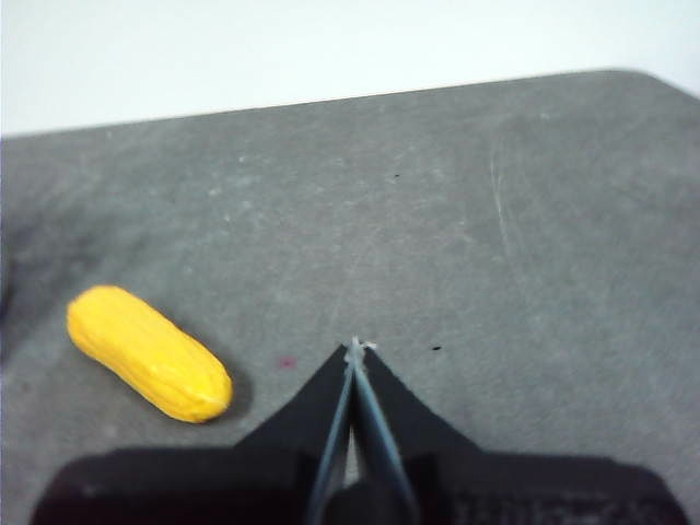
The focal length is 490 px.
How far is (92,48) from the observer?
0.660m

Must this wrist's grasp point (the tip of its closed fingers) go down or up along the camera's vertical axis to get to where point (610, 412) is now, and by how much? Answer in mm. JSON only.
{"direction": "down", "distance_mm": 49}

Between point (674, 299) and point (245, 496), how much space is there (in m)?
0.328

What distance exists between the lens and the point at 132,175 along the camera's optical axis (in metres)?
0.560

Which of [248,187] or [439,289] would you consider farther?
[248,187]

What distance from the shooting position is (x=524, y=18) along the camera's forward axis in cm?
66.4

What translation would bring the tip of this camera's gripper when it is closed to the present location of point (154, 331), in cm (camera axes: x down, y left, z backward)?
(1.4, 11.4, -14.4)

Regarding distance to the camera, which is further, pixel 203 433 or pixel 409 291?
pixel 409 291

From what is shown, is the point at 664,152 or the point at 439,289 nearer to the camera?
the point at 439,289

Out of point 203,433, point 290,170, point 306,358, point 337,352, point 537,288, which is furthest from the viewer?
point 290,170

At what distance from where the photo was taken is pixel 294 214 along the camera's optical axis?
1.472ft

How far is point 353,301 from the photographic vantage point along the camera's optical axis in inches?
13.29

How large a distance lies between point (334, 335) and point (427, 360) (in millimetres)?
62

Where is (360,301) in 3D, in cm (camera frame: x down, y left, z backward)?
(2.8, -0.1, -33.7)

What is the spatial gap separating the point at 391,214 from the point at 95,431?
0.888ft

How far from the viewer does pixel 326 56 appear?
67.9 centimetres

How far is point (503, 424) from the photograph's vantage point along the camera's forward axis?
0.805ft

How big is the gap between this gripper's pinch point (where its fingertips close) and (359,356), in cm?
1.1

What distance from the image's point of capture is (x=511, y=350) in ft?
0.936

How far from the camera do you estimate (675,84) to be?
703 millimetres

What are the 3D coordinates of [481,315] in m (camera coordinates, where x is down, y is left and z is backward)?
(0.035, -0.078, -0.313)

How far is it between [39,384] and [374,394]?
0.944 ft

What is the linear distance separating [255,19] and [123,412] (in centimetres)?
54.8

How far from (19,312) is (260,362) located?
0.201m

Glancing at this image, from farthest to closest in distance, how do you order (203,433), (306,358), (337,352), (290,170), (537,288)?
(290,170)
(537,288)
(306,358)
(203,433)
(337,352)

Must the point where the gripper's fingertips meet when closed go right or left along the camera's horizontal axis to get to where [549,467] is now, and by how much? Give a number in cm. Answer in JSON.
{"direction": "right", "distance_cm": 2.2}

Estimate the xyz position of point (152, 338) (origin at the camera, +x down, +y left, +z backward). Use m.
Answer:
(0.043, 0.114, -0.273)
